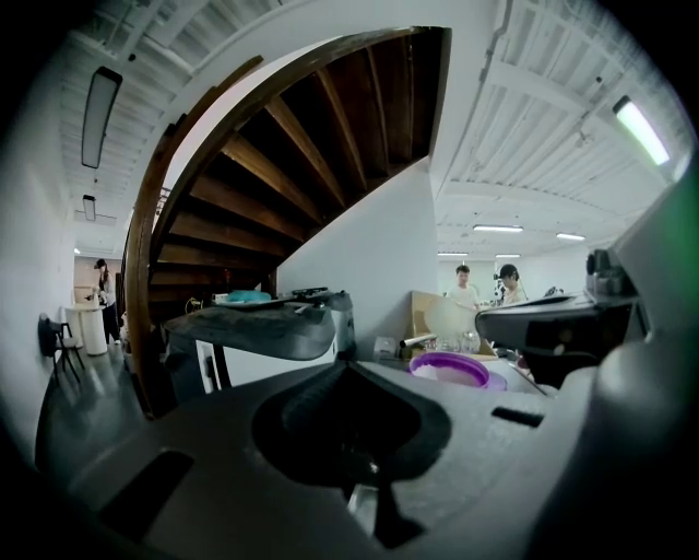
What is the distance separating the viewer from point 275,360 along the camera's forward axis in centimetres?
38.0

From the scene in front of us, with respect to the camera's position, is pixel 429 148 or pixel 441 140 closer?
pixel 441 140

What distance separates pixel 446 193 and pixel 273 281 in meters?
2.533

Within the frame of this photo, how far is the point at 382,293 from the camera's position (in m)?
1.552

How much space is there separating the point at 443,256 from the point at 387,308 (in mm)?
4718

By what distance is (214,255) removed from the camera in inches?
43.84

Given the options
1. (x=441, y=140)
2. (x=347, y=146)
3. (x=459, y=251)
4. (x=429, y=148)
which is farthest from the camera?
(x=459, y=251)

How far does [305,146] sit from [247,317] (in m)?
0.940

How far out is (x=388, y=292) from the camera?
5.059 ft

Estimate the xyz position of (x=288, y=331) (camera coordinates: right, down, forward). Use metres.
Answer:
(-0.158, 0.143, 0.432)

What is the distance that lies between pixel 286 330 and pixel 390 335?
1314mm

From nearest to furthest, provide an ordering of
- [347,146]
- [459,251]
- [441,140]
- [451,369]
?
1. [451,369]
2. [347,146]
3. [441,140]
4. [459,251]

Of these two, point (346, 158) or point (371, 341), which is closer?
point (346, 158)

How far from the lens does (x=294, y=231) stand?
1.480 m

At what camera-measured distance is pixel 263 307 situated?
54.0cm

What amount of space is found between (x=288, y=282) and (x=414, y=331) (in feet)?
4.448

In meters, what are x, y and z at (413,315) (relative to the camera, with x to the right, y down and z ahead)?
(0.516, 0.269, 1.193)

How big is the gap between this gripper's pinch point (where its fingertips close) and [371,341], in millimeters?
1579

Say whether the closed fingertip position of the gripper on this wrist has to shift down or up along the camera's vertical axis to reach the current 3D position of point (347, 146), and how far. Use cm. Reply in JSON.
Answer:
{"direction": "up", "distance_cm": 92.9}

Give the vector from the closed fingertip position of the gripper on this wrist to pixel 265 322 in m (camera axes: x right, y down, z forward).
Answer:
(-0.239, 0.068, 0.333)

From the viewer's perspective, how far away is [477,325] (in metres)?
0.134

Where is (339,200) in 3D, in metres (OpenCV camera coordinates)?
(-0.060, -0.714, 1.389)

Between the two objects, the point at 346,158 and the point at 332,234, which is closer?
the point at 346,158

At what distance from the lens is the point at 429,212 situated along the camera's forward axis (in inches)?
57.31

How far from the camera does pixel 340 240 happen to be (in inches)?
63.40

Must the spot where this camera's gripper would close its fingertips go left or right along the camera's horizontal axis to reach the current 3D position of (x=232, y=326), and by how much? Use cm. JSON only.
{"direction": "left", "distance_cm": 33.6}

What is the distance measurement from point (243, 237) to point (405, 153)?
161.4 cm
